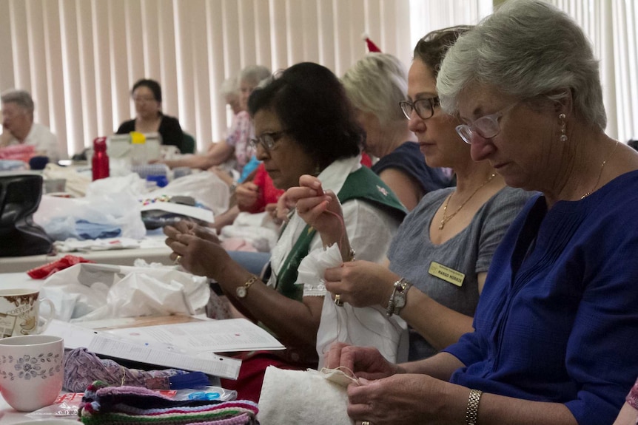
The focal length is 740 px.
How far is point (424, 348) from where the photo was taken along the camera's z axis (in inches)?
71.7

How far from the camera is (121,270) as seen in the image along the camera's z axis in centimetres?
187

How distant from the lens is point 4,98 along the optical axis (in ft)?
21.8

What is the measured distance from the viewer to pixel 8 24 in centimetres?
745

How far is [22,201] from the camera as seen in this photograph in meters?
2.50

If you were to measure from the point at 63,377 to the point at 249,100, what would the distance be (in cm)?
139

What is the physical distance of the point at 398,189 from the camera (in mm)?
2725

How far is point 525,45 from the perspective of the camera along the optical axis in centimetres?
121

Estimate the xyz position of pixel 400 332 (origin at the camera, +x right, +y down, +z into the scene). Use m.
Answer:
(0.20, 0.29, 1.79)

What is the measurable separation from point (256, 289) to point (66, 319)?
50 cm

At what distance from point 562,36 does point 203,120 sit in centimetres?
669

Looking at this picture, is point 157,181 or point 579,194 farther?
point 157,181

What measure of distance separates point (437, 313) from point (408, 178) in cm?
115

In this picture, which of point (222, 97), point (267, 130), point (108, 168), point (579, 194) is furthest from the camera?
point (222, 97)

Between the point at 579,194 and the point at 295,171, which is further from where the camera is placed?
the point at 295,171

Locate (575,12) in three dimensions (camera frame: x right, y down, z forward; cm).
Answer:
(133, -104, 385)

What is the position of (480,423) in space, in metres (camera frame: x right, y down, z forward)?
(0.26, 0.34, 1.19)

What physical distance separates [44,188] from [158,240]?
47.7 inches

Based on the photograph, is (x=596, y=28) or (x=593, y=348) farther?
(x=596, y=28)

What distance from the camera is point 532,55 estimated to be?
1.20 metres

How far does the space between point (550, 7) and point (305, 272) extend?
31.9 inches

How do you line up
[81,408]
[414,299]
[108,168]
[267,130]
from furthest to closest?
[108,168]
[267,130]
[414,299]
[81,408]

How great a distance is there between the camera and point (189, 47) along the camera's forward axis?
7.66m
